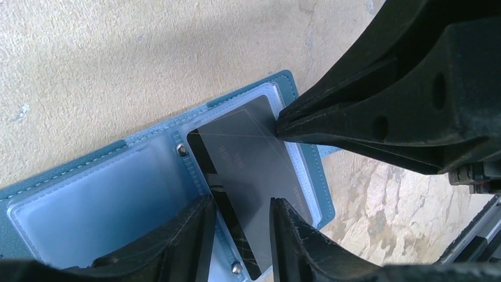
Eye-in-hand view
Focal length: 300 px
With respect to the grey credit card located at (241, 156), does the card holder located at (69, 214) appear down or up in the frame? down
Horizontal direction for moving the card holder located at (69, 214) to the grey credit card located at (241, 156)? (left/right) right
